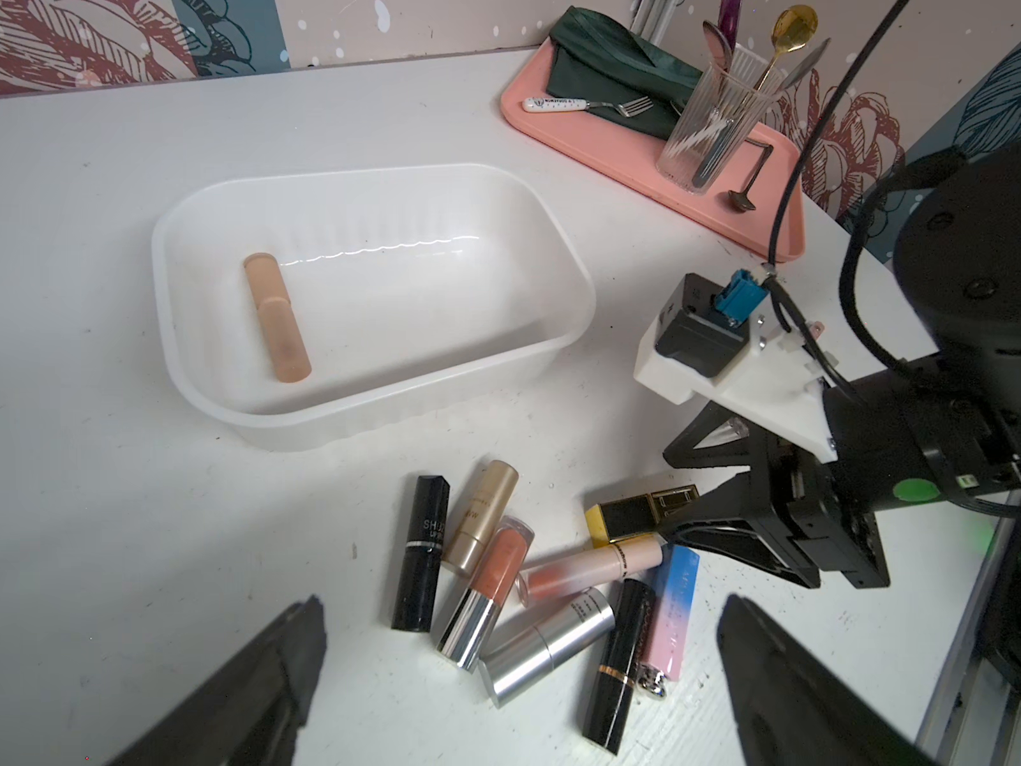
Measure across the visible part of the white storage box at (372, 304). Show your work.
Physical size ≈ 23.8 cm
Edge pixels: (159, 324), (592, 285)
Size in pixels = √((592 - 159)² + (324 - 285)²) = 435 px
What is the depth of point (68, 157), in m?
0.317
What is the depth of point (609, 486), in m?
0.301
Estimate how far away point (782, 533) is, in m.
0.193
